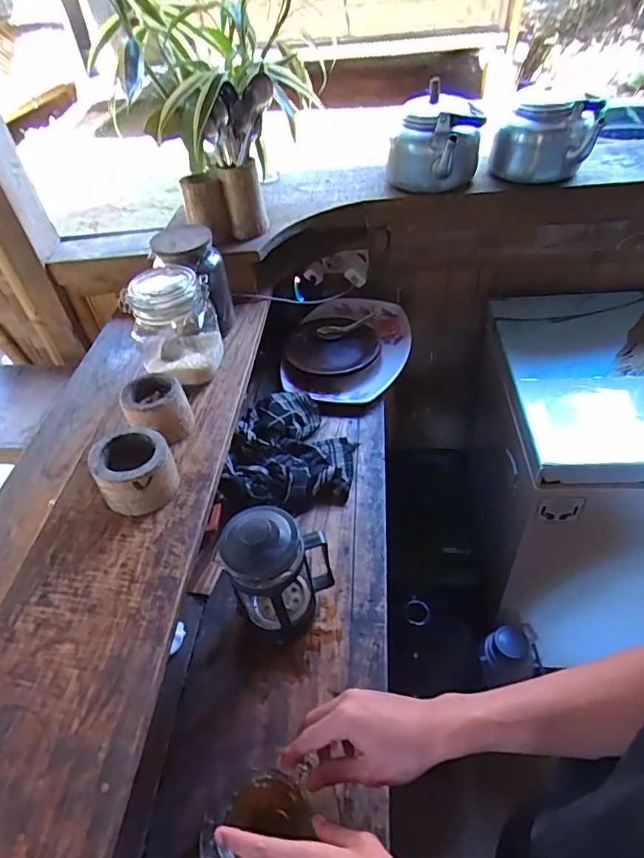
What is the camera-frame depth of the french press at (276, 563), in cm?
60.7
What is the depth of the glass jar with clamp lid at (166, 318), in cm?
74.4
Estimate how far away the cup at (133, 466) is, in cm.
61.6
